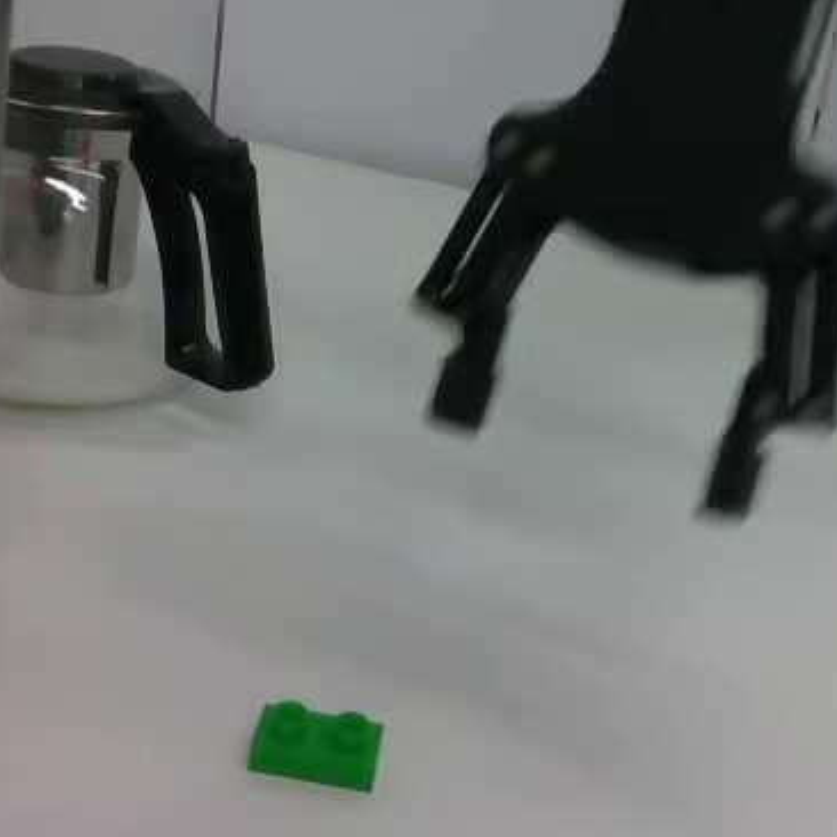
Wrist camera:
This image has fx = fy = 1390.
- Rotate the picture 270 degrees clockwise. Does the black handle end up above or below the small green block at (312, 746)? Return JSON.
- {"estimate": "below"}
- Claim one: the black handle is bigger than the small green block at (312, 746). Claim two: the small green block at (312, 746) is bigger than the black handle. Which claim is true, claim two or claim one? Return JSON.
- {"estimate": "claim one"}
- Trimming the image from the top edge downward, which of the black handle or the small green block at (312, 746) stays visible longer? Return JSON.
- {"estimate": "the small green block"}
- From the camera's angle, does the black handle head right if it's pushed away from the small green block at (312, 746)? Return JSON.
- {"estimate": "no"}
- For a close-range photo scan at the same distance, which of the small green block at (312, 746) or the black handle would take fewer shots to cover completely? Return JSON.
- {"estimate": "the small green block"}
- Ranking the objects by how close they appear to the image's bottom edge, closest first, does the black handle rank above the small green block at (312, 746)? Return JSON.
- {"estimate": "no"}
